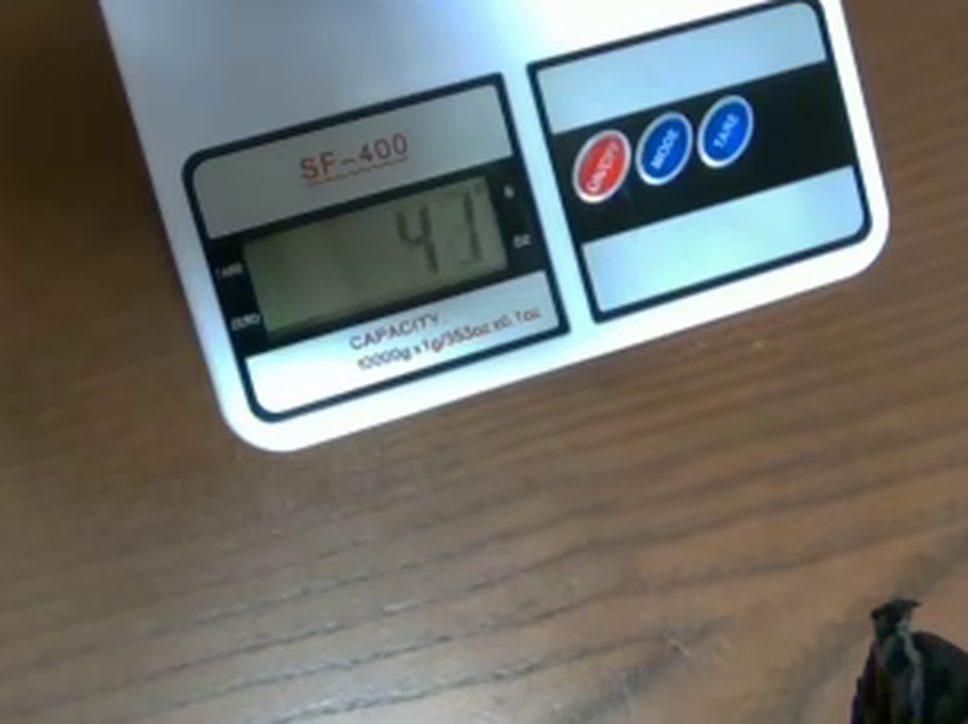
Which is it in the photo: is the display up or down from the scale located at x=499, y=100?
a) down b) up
a) down
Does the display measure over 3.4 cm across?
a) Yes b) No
b) No
